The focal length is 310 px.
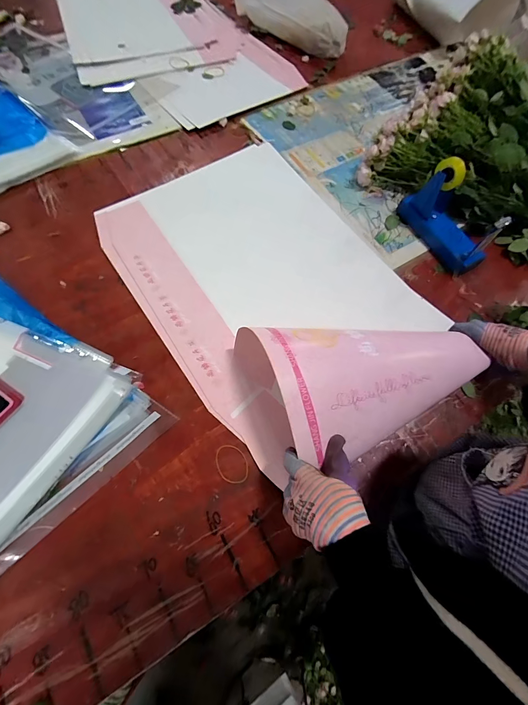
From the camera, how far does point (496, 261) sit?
653 millimetres

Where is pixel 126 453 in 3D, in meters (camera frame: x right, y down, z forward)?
(-0.211, 0.155, 0.469)

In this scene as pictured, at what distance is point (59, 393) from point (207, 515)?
0.29 m

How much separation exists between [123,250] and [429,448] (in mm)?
670

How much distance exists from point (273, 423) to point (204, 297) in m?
0.27

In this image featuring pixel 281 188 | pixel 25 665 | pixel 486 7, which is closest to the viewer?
pixel 25 665

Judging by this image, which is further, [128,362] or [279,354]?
[128,362]

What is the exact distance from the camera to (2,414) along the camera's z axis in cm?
45.9

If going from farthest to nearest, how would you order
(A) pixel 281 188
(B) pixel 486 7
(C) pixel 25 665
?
(B) pixel 486 7 → (A) pixel 281 188 → (C) pixel 25 665

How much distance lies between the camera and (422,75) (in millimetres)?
922

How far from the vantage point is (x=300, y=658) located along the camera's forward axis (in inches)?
40.32

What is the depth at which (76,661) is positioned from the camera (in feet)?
1.24

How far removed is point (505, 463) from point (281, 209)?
23.67 inches

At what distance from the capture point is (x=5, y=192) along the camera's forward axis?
670 mm

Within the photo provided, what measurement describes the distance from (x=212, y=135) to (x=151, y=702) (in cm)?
163.2

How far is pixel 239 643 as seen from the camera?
100.8 centimetres

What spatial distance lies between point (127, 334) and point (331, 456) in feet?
1.32

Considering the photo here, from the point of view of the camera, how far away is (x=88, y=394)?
1.551ft

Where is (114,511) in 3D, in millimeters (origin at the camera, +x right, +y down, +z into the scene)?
(-214, 228, 439)

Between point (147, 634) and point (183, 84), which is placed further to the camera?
point (183, 84)

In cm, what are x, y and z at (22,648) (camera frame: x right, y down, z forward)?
(-29.9, 36.5, 38.0)

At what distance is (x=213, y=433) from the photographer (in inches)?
19.28

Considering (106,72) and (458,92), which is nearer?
(458,92)
